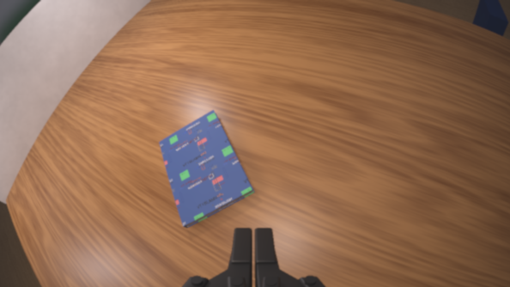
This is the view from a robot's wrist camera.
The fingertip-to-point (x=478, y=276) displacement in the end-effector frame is 31.0 centimetres right, 14.2 centimetres down and 5.4 centimetres forward.
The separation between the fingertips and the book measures 28.5 centimetres.
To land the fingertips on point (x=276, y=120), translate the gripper 4.0 centimetres right, 2.1 centimetres up and 31.2 centimetres forward.
